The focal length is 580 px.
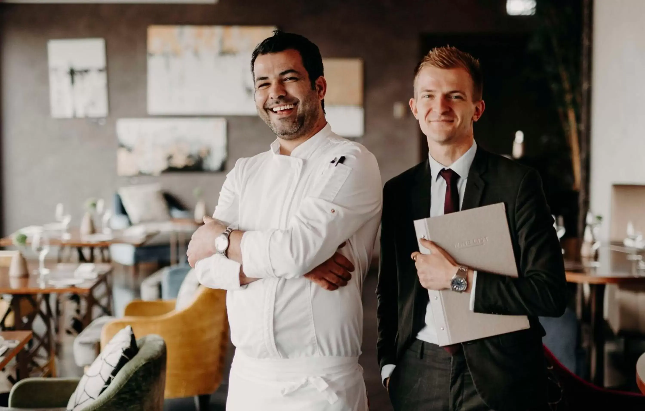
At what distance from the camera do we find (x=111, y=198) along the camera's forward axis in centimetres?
797

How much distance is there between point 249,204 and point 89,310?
3.26m

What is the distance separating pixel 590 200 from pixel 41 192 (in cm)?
686

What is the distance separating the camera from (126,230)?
607cm

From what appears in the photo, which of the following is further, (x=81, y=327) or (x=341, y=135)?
(x=341, y=135)

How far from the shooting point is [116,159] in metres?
7.92

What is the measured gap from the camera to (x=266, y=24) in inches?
309

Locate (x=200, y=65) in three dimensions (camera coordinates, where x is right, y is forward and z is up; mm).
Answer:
(-1634, 7805, 1882)

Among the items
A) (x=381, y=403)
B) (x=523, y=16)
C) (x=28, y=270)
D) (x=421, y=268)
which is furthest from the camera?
(x=523, y=16)

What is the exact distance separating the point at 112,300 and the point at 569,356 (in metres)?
4.54

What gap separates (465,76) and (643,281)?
7.93 feet

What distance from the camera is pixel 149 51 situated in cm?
781

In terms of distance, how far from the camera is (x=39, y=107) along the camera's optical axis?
25.8 feet

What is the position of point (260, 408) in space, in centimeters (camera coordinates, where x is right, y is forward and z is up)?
(-17, 156, -54)

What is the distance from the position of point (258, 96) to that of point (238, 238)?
409 mm

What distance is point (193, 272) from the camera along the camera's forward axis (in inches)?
138

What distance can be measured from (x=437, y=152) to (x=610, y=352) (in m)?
3.52

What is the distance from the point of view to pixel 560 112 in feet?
23.9

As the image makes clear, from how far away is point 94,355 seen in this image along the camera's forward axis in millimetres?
3385

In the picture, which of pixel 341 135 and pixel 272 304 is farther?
pixel 341 135

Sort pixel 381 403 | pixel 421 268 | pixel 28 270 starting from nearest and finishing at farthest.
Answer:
1. pixel 421 268
2. pixel 381 403
3. pixel 28 270

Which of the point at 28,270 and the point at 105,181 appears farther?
the point at 105,181

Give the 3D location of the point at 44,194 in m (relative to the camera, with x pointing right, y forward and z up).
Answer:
(-3.79, 7.93, 0.15)
